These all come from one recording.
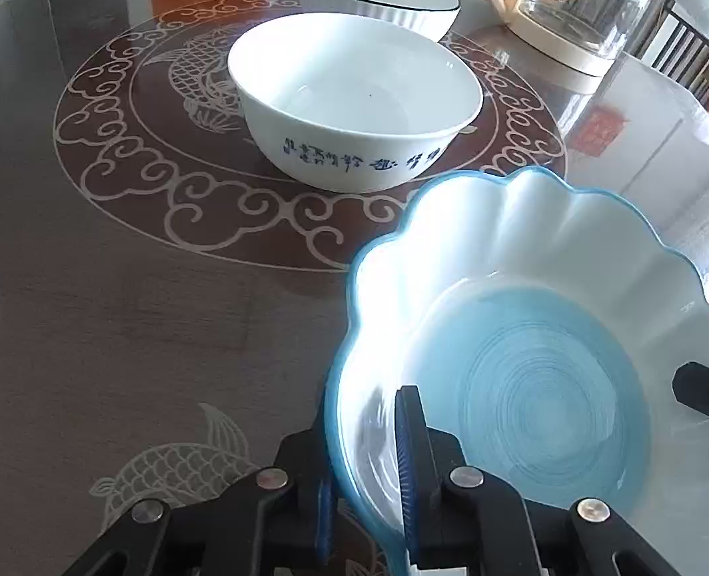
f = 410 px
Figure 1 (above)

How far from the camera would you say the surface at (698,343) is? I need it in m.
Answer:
About 0.135m
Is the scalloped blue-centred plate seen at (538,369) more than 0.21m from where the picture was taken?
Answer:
No
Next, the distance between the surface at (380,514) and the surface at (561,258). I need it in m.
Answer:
About 0.135m
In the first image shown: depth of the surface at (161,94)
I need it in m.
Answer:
About 0.215m
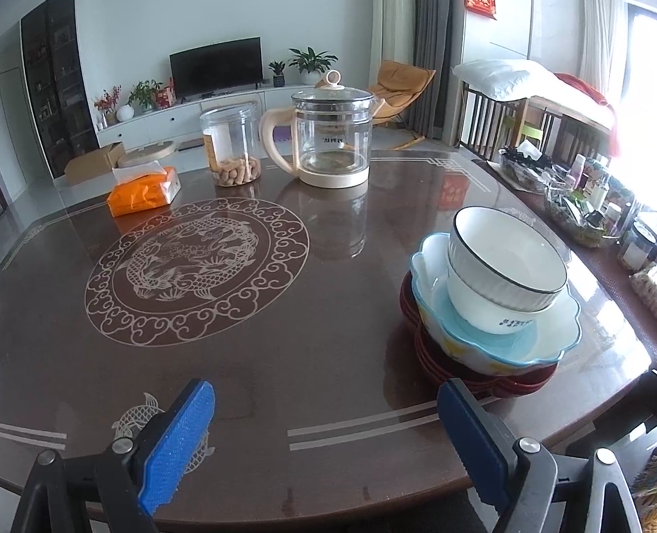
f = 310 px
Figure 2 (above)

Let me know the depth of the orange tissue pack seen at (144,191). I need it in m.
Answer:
About 0.518m
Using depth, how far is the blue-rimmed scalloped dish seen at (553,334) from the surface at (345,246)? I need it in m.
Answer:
About 0.290m
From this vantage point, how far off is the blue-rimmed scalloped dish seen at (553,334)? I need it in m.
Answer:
About 0.217m
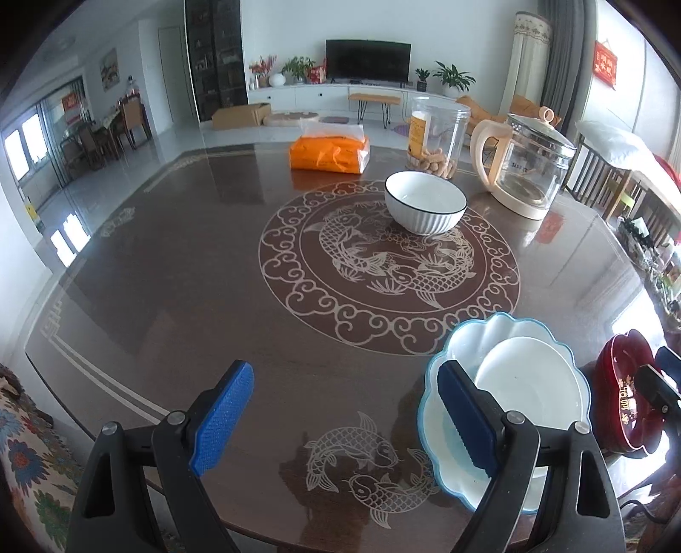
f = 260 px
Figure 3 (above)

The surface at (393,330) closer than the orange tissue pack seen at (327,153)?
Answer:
Yes
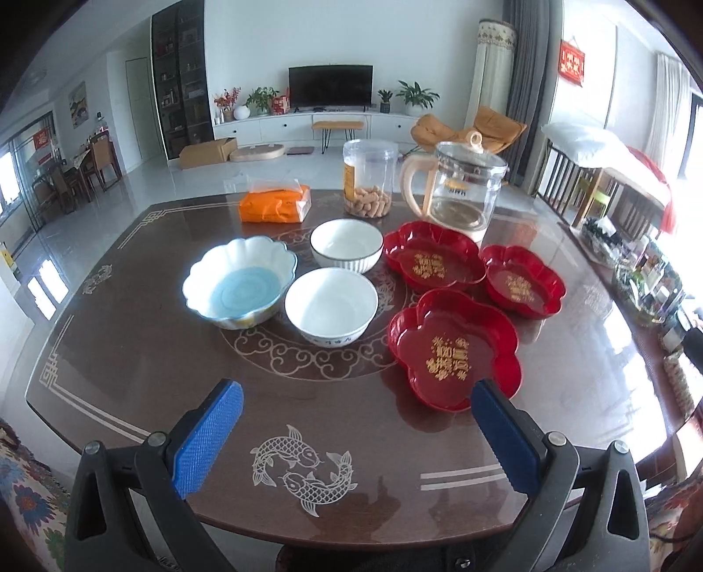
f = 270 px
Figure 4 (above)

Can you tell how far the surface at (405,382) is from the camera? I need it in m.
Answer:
About 0.315m
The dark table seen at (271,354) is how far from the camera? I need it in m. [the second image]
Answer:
About 0.293m
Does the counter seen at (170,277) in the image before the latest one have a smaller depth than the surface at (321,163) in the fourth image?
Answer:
Yes
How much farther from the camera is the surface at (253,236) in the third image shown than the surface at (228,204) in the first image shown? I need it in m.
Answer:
0.167m
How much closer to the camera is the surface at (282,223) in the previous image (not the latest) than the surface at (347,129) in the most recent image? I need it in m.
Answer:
1.890m
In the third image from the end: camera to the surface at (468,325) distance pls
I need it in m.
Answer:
About 0.241m
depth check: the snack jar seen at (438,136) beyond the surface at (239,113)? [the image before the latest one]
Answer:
No
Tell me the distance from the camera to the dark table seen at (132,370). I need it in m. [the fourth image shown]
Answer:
About 0.295m
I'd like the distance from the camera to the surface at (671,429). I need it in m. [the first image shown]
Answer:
About 0.134m
